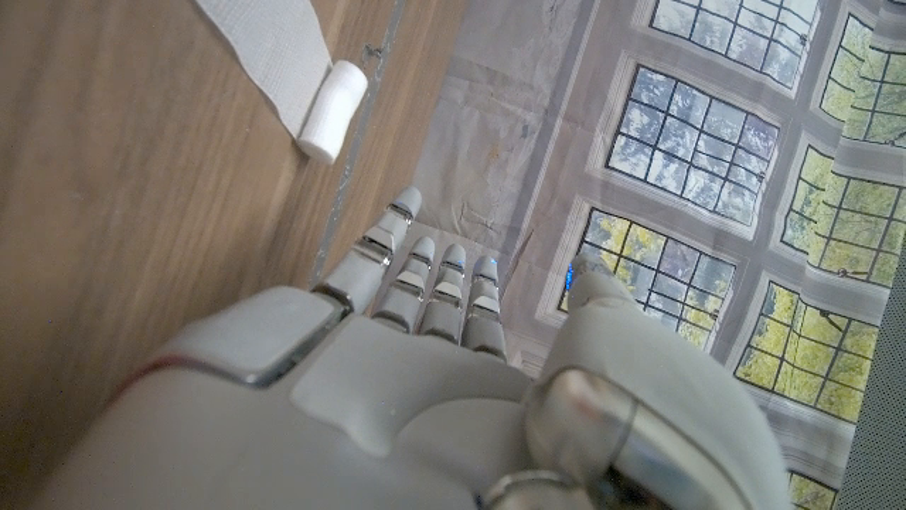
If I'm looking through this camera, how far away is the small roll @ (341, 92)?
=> 18.5 cm.
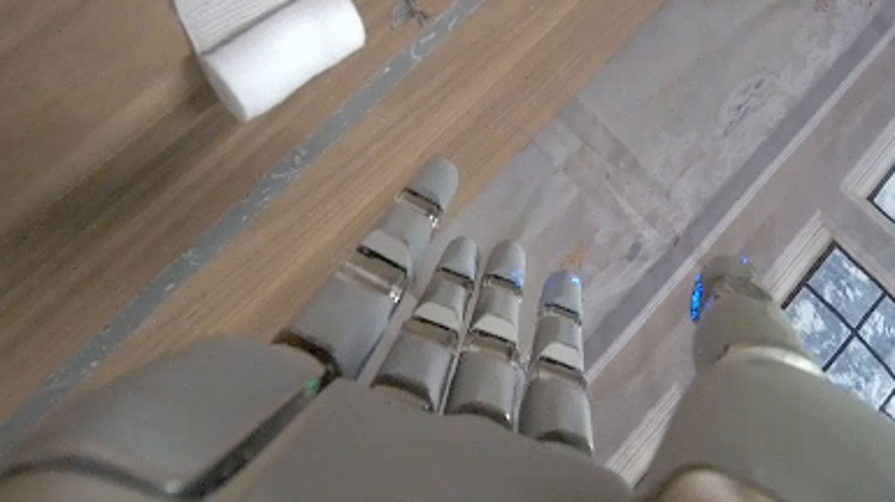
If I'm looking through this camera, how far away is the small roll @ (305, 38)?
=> 18.2 cm.
